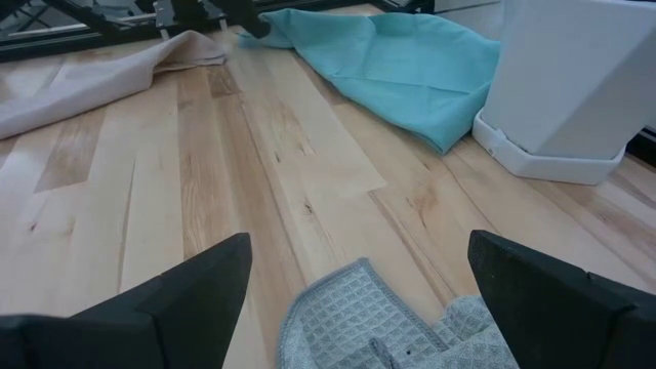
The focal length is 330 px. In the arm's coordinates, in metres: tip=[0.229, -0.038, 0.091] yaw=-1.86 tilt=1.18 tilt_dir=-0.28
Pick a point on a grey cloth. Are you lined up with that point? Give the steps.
Grey cloth: pixel (352, 327)
Going straight down, the gripper lands at: (352, 353)
Offset right in the image: about 0.001 m
Offset up in the image: about 0.016 m
Image right, in the arm's axes = (cos(yaw), sin(yaw)) = (cos(-1.86), sin(-1.86)) = (-0.285, -0.958)
Image up, in the arm's axes = (-sin(yaw), cos(yaw)) = (0.958, -0.285)
Move = offset right * image right + offset up * image up = 0.001 * (-0.285, -0.958) + 0.016 * (0.958, -0.285) = (0.015, -0.006) m
Goal = tip + move = (0.229, -0.038) + (0.015, -0.006) = (0.244, -0.044) m
Length of the move = sqrt(0.015^2 + (-0.006)^2) = 0.016 m
Lined up (within 0.02 m)? 0.016 < 0.02, so yes
